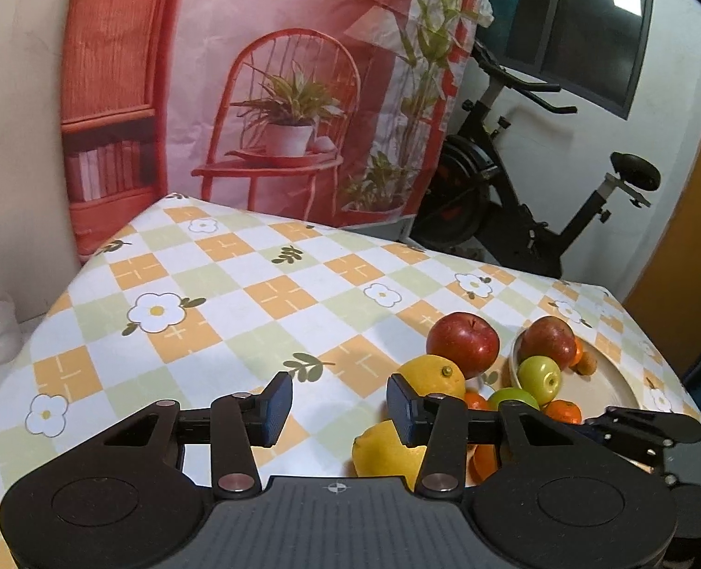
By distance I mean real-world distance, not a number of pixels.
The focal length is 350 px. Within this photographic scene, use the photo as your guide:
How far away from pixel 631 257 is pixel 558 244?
1.418ft

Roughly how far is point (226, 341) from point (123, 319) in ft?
0.326

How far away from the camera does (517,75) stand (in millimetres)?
1269

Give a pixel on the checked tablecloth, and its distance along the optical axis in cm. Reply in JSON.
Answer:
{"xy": [234, 287], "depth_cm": 33.5}

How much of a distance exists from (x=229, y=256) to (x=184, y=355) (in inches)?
6.16

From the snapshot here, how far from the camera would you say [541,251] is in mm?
1210

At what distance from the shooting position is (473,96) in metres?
1.227

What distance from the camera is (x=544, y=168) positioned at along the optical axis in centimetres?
131.1

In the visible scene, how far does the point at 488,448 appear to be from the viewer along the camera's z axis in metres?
0.210

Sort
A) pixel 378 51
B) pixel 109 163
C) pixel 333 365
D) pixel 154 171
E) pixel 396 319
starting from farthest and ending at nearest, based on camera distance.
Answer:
pixel 378 51
pixel 154 171
pixel 109 163
pixel 396 319
pixel 333 365

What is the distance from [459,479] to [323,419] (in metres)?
0.193

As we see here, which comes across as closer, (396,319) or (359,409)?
(359,409)

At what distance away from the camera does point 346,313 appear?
1.131ft

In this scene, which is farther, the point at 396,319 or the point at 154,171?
the point at 154,171

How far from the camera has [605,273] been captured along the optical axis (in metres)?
1.234

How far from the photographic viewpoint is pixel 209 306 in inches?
11.96

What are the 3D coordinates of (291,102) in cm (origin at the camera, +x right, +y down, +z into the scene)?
(-13.6, -43.7, 74.0)

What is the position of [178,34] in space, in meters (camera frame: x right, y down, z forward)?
(-0.311, -0.471, 0.458)
